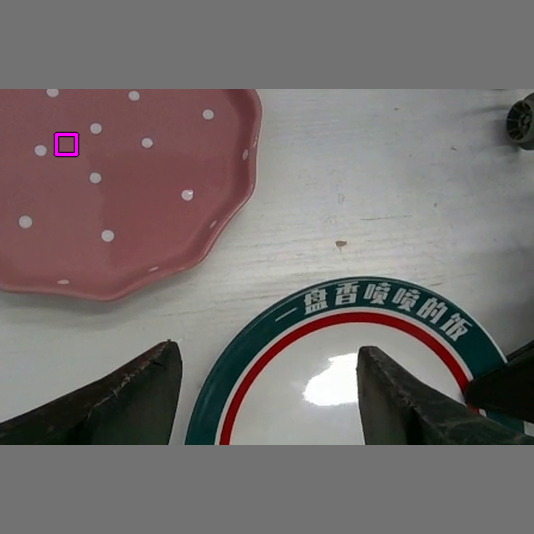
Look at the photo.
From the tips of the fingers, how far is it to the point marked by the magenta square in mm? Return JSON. {"answer_mm": 192}
